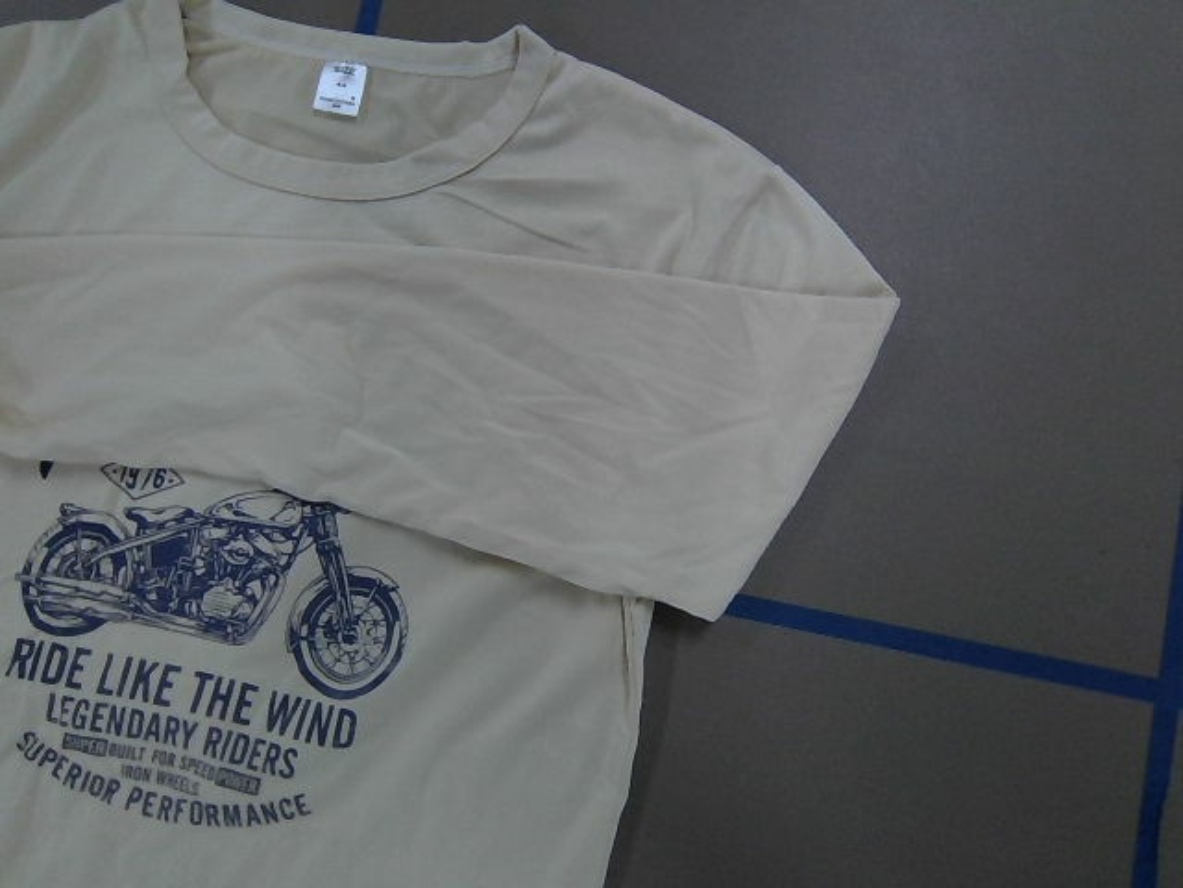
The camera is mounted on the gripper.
(1) Grasp planning: width of the small white label at x=342, y=78? Report lengths in centimetres.
Solution: Around 2.2 cm
